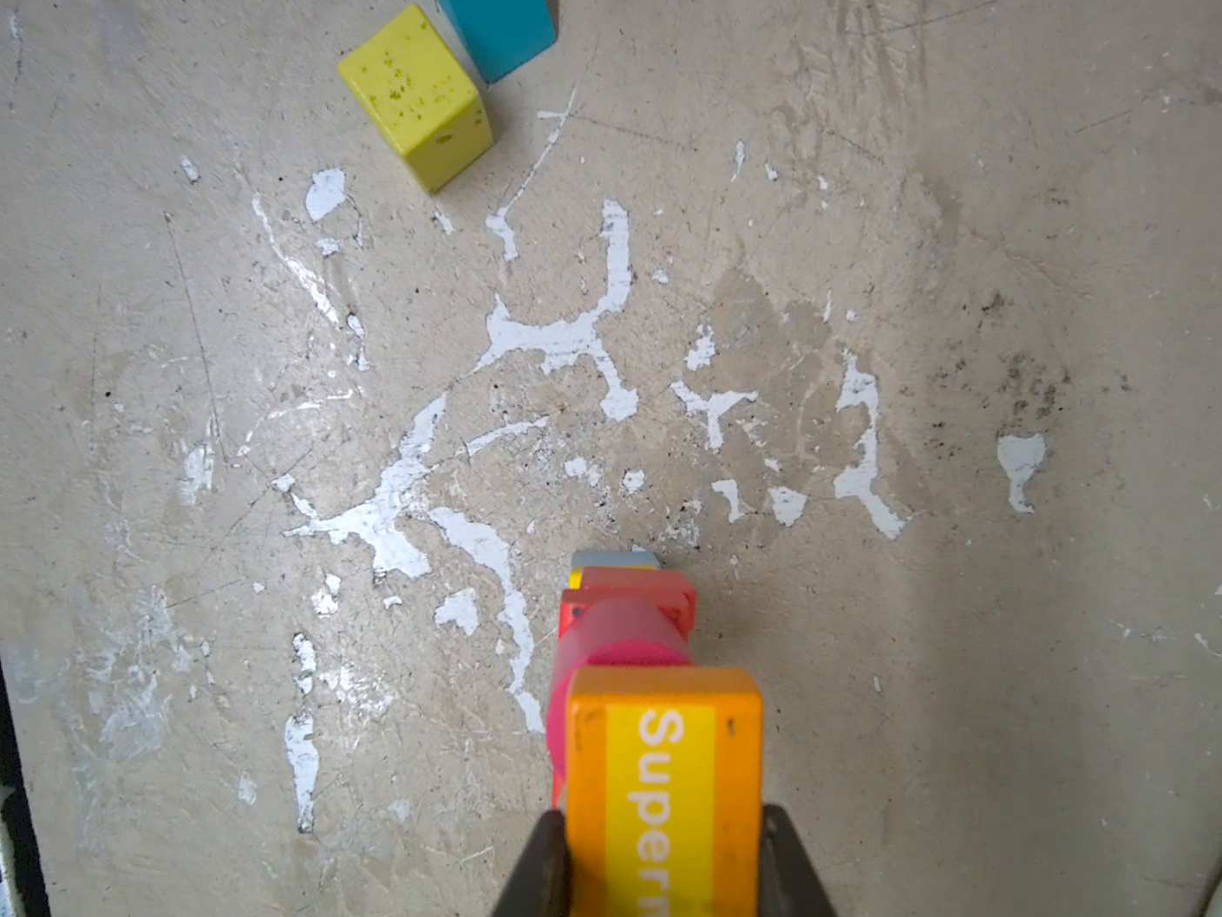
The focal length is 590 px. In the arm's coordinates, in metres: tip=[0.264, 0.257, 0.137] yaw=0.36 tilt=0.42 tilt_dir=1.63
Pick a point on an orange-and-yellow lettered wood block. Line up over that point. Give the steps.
Orange-and-yellow lettered wood block: pixel (662, 728)
Spot straight below the gripper: (645, 847)
Error right in the image ~ 0.001 m
Error up in the image ~ 0.023 m
Image right, in the arm's axes = (cos(yaw), sin(yaw)) = (cos(0.36), sin(0.36)) = (0.936, 0.352)
Image up, in the arm's axes = (-sin(yaw), cos(yaw)) = (-0.352, 0.936)
Move = error right * image right + error up * image up = 0.001 * (0.936, 0.352) + 0.023 * (-0.352, 0.936) = (-0.007, 0.022) m
Target = tip + move = (0.264, 0.257) + (-0.007, 0.022) = (0.257, 0.279) m
Length of the move = sqrt((-0.007)**2 + 0.022**2) = 0.023 m
Already lined up (within 0.02 m)? 0.023 >= 0.02, so no
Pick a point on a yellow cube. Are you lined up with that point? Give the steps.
Yellow cube: pixel (407, 77)
Spot straight below the gripper: (645, 847)
Error right in the image ~ -0.058 m
Error up in the image ~ 0.164 m
Image right, in the arm's axes = (cos(yaw), sin(yaw)) = (cos(0.36), sin(0.36)) = (0.936, 0.352)
Image up, in the arm's axes = (-sin(yaw), cos(yaw)) = (-0.352, 0.936)
Move = error right * image right + error up * image up = -0.058 * (0.936, 0.352) + 0.164 * (-0.352, 0.936) = (-0.112, 0.133) m
Target = tip + move = (0.264, 0.257) + (-0.112, 0.133) = (0.152, 0.390) m
Length of the move = sqrt((-0.112)**2 + 0.133**2) = 0.174 m
Lined up (within 0.02 m)? 0.174 >= 0.02, so no
